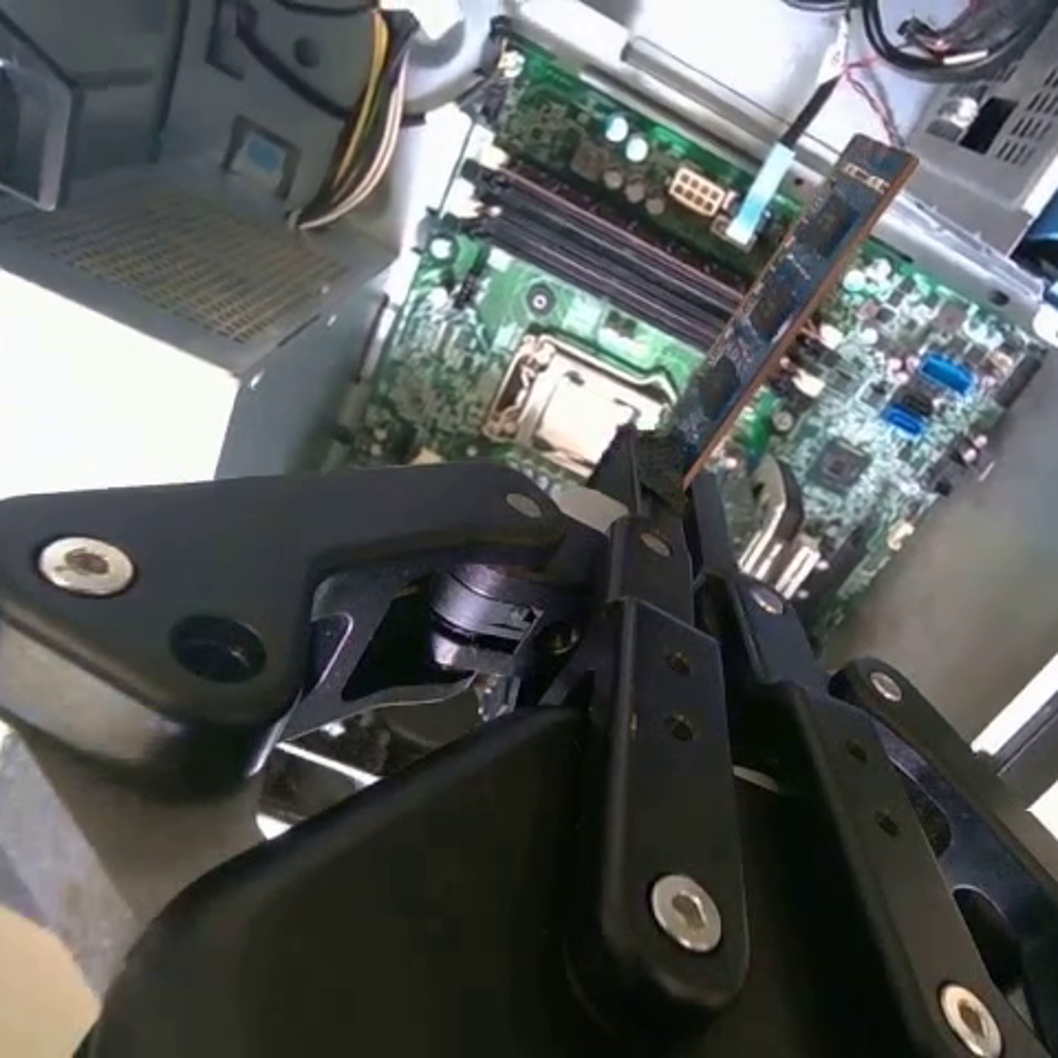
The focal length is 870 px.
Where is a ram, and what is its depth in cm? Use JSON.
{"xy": [790, 298], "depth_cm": 14.2}
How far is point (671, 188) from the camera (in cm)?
32.2
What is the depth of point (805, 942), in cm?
7.4
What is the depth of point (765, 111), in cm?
33.3
